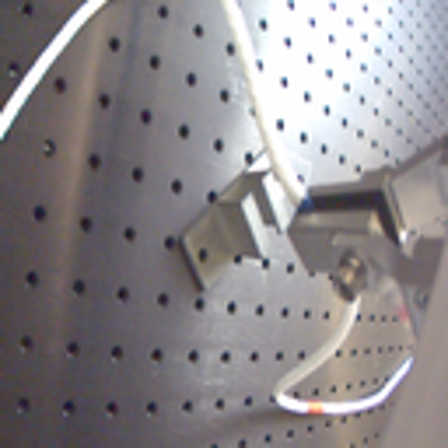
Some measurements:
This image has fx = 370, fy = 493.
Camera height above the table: 0.19 m
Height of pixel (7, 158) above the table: 0.00 m
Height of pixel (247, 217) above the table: 0.03 m
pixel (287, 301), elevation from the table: 0.00 m
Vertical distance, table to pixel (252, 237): 0.03 m
